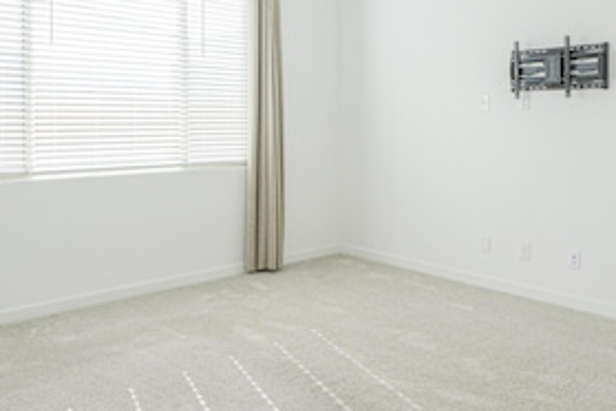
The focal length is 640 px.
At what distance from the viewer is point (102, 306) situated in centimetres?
456

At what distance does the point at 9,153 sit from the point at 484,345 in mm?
3100

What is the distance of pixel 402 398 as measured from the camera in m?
3.07

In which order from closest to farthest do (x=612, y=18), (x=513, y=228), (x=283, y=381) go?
(x=283, y=381)
(x=612, y=18)
(x=513, y=228)

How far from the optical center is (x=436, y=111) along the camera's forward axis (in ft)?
16.7

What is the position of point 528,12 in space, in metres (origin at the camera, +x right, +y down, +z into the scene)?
(1.59, -1.39, 4.36)

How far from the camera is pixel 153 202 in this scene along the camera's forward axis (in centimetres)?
480

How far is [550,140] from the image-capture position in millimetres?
4341

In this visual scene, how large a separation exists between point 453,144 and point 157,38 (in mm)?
2424

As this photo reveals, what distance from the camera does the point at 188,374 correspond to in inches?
133

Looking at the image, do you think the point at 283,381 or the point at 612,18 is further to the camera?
the point at 612,18

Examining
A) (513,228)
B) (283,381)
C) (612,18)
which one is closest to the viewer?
(283,381)

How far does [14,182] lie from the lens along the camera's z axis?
412 cm

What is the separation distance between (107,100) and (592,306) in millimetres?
3570

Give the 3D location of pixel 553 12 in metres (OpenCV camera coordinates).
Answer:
(1.70, -1.34, 4.21)

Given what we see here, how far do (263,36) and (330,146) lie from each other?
4.19 ft

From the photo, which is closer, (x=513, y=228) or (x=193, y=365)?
(x=193, y=365)

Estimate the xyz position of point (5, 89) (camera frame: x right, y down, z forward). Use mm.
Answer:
(-1891, -745, 4037)

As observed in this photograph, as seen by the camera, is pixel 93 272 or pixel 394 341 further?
pixel 93 272

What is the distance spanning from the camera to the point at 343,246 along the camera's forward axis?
6.08m

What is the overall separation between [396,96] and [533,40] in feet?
4.46

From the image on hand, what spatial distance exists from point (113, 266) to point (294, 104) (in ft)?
6.59

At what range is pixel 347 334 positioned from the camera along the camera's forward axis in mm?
3920
